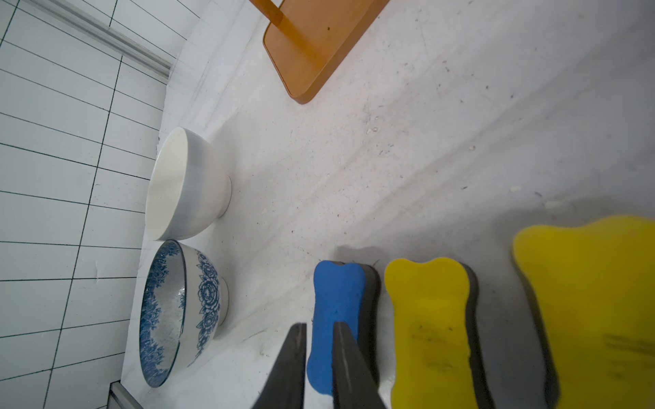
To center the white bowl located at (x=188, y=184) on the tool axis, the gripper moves 12.6 cm left and 0.6 cm up.
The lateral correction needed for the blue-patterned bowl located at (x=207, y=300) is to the left.
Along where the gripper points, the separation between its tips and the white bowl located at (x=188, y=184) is 13.9 cm.
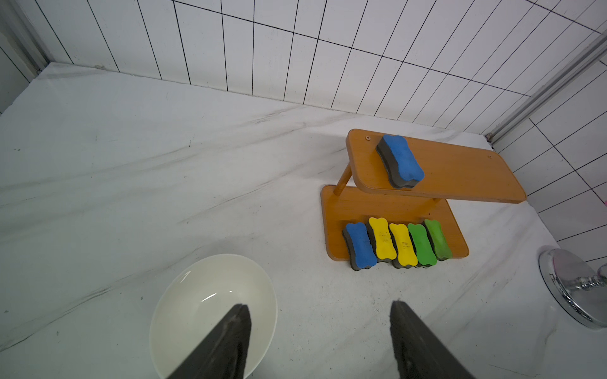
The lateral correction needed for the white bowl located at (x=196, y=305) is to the left.
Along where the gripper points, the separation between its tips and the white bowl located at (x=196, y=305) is 11.5 cm.
